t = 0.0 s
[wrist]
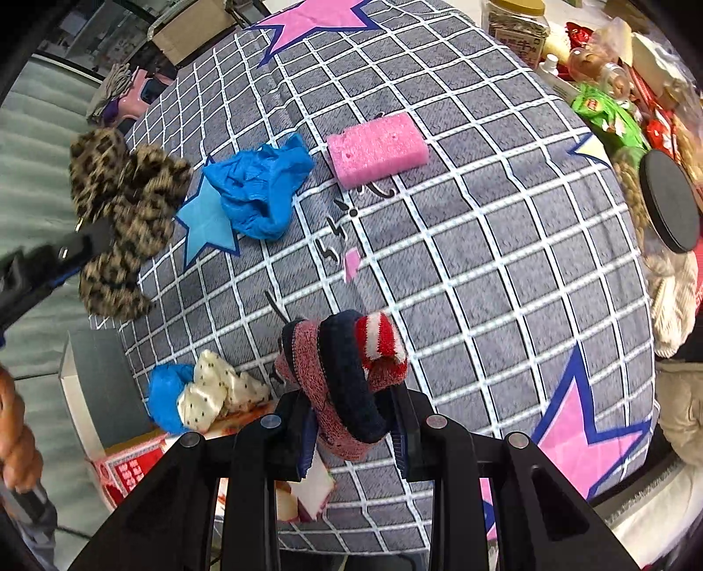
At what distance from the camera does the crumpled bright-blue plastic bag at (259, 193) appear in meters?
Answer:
~0.182 m
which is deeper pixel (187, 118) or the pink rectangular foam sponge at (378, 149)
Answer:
Pixel (187, 118)
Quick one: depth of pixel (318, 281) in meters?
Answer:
~0.210 m
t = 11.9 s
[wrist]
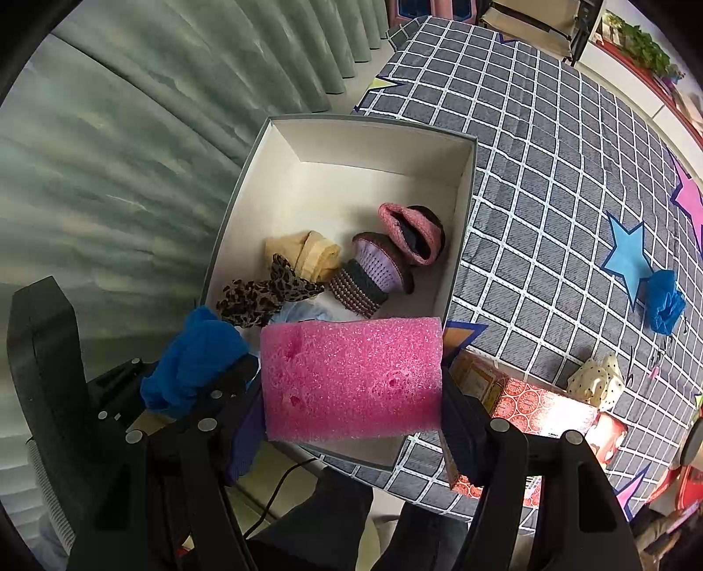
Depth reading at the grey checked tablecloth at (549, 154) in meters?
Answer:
~0.244 m
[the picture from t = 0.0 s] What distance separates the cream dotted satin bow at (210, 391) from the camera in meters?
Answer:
~0.179 m
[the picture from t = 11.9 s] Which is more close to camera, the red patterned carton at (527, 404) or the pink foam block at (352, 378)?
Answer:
The pink foam block
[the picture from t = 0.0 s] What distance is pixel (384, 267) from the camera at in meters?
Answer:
~0.195 m
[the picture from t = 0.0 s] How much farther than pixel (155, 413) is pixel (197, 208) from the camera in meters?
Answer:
~0.060 m
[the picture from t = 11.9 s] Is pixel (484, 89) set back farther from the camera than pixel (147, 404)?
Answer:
Yes
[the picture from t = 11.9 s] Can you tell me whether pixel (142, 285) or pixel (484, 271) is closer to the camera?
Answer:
Pixel (484, 271)
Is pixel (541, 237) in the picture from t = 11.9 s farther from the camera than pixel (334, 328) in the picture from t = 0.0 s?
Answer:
Yes
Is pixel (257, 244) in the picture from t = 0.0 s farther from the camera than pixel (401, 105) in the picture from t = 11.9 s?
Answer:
No
